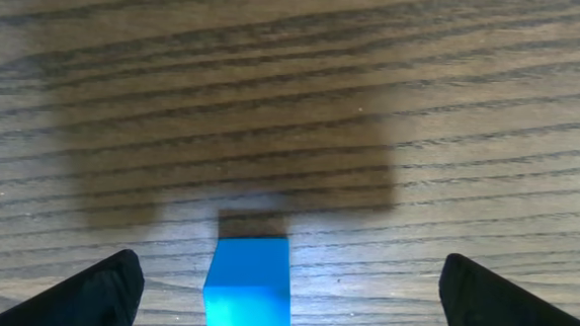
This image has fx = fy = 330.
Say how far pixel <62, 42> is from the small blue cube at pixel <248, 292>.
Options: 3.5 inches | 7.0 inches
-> 3.5 inches
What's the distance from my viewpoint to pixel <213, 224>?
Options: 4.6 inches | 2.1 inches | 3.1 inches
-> 4.6 inches
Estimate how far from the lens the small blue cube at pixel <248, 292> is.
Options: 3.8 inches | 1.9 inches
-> 3.8 inches
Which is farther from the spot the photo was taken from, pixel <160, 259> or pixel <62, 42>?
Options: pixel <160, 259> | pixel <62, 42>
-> pixel <160, 259>
